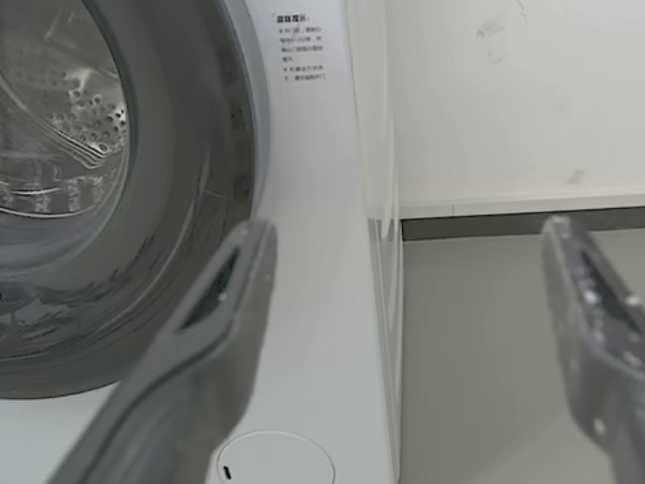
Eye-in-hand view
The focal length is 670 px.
(1) Which object, the point at [107, 127] or the point at [403, 49], has more distance to the camera?
Solution: The point at [403, 49].
(2) Tell me the distance from the viewpoint to the point at [301, 337].
Solution: 61.1 centimetres.
(3) So is the point at [304, 309] further from the camera than 40 centimetres, would you say?
Solution: Yes.
(4) Depth reading at the point at [466, 60]?
Solution: 109.3 centimetres.
